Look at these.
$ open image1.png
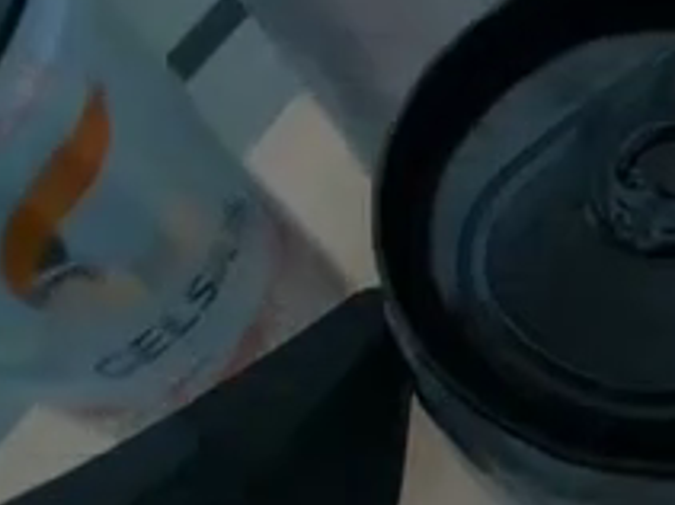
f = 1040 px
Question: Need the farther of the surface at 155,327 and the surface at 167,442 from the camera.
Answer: the surface at 155,327

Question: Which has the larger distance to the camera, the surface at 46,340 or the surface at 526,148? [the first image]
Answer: the surface at 46,340

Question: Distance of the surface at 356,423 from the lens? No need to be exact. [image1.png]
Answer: about 3 inches

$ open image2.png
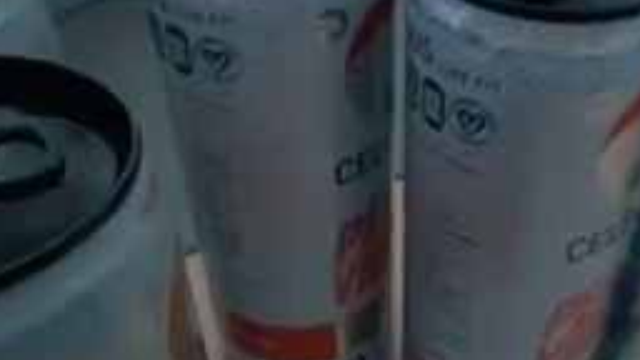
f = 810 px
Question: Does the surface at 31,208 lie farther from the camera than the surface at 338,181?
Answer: nope

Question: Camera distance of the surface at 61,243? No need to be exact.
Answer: about 4 inches

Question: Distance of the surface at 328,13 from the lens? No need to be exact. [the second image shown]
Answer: about 7 inches

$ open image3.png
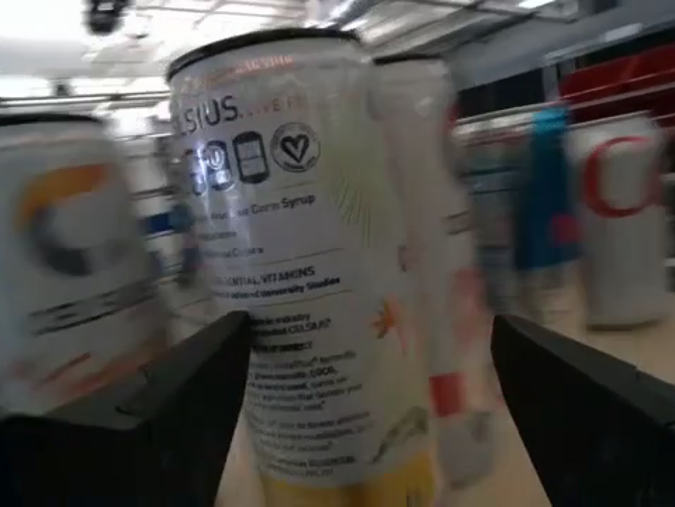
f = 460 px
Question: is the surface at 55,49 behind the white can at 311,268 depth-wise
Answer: yep

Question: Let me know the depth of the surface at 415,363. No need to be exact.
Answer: about 4 inches

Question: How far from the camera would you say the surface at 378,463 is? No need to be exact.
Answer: about 4 inches

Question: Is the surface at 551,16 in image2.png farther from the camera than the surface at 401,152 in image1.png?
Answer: yep

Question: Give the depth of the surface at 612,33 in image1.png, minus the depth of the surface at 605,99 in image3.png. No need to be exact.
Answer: -146 inches

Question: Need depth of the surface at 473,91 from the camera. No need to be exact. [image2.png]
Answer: about 6 inches

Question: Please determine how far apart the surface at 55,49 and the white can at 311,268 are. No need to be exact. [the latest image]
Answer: about 196 inches

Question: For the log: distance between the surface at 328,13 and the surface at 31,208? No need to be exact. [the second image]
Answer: about 3 inches

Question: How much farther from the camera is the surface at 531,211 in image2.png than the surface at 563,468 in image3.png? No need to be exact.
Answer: 3 inches

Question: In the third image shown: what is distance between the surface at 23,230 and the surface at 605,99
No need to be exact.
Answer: about 180 inches

